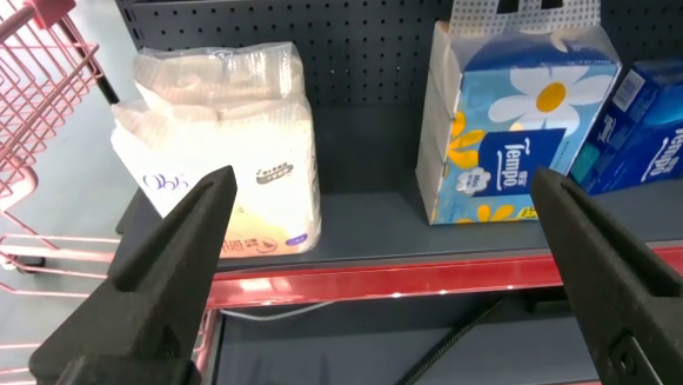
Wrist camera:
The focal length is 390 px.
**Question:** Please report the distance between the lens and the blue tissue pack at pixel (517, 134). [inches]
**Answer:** 13 in

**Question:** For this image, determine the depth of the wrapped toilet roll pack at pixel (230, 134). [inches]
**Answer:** 12 in

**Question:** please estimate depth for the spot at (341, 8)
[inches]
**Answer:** 18 in

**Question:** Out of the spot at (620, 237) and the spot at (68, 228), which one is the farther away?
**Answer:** The spot at (68, 228)

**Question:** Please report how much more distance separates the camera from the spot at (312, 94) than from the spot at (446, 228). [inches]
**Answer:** 5 in

